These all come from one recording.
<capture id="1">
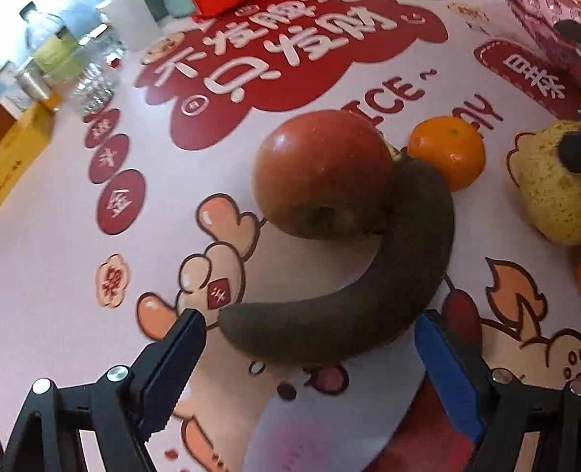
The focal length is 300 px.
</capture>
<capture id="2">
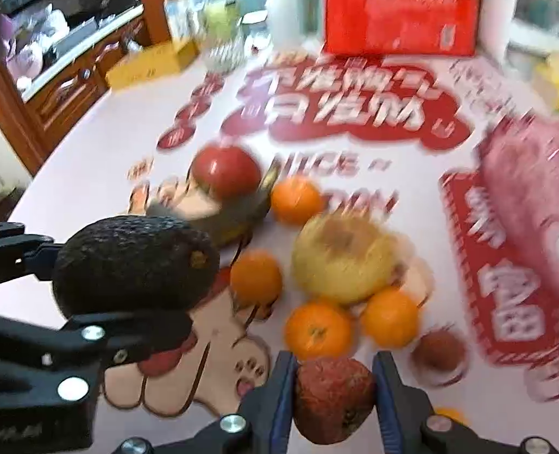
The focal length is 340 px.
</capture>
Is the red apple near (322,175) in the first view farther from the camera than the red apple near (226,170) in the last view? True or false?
false
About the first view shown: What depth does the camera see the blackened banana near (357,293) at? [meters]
~0.120 m
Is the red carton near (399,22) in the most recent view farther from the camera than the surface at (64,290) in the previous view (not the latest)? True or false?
true
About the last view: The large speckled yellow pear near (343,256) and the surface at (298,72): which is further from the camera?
the surface at (298,72)
